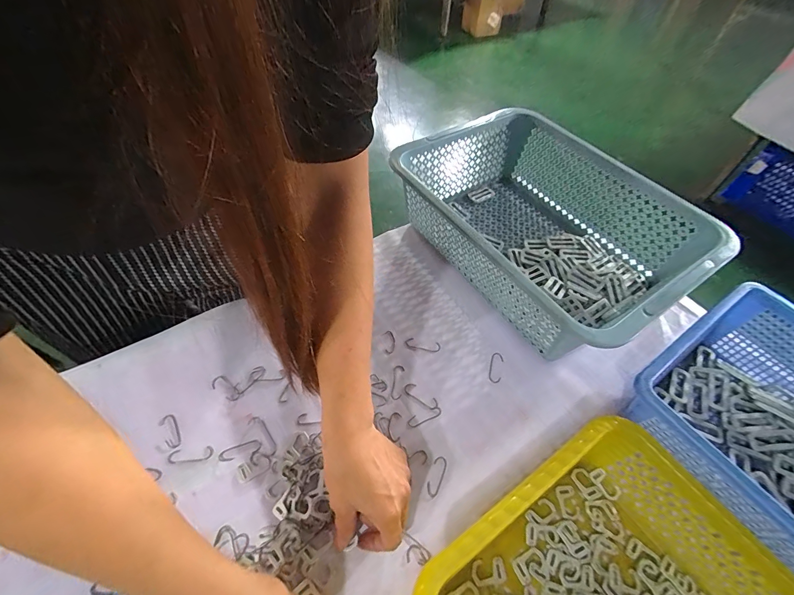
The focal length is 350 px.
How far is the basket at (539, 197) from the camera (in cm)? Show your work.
Edges: (423, 137), (630, 341)
Real size ≈ 42.7 cm
Size in pixels = √((630 − 423)² + (341 − 137)²) = 291 px
Distance from the camera = focal length × real size / size in pixels = 350 × 42.7 / 291 = 51.4 cm
